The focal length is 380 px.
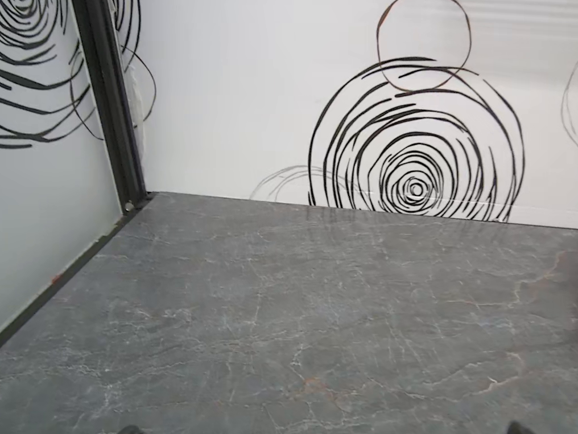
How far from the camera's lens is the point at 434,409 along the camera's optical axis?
0.919 ft

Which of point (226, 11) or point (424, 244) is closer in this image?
point (424, 244)

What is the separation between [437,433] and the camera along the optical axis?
0.264 meters

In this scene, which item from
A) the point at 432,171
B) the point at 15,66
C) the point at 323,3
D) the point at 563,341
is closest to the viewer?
the point at 563,341

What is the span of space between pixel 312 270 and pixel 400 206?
0.222 metres

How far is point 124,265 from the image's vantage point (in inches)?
17.33

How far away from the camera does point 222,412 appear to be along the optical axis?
0.286m

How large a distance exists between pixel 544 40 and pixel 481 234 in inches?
9.57

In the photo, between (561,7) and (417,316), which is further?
(561,7)

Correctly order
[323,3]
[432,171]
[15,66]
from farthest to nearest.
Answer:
[432,171] > [323,3] > [15,66]

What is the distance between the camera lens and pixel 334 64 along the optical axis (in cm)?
52.4

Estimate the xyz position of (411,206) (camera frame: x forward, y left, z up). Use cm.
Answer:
(57.7, -19.3, 1.4)

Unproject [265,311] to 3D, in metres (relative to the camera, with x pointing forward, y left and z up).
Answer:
(0.374, 0.020, -0.086)

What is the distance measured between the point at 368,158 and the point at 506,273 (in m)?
0.242

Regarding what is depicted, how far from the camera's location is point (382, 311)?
0.370 metres

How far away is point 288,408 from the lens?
28.6cm

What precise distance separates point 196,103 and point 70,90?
15.5cm

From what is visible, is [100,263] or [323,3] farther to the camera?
[323,3]

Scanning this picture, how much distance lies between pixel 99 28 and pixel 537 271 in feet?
1.985

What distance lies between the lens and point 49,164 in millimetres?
476

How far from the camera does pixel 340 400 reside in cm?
29.0

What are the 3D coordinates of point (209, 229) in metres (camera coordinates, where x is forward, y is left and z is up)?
(0.501, 0.098, -0.016)

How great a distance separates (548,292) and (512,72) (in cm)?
27.3
